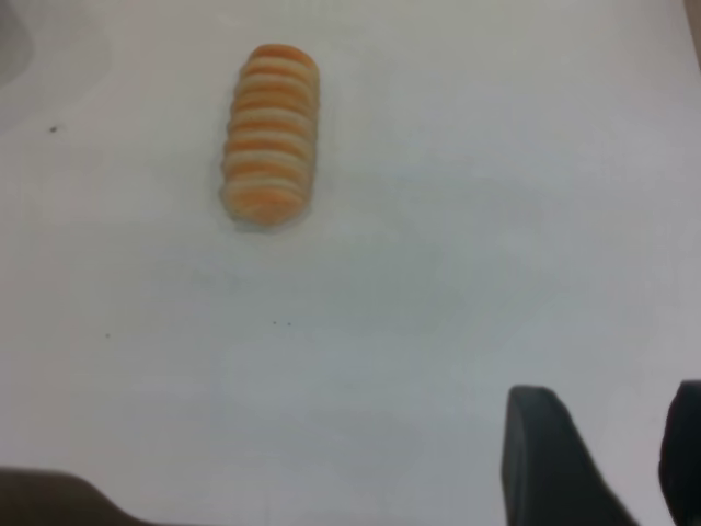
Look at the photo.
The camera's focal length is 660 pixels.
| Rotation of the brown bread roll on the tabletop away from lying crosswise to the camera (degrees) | 88 |
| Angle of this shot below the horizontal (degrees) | 63 |
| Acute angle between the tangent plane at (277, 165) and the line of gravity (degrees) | 85 |
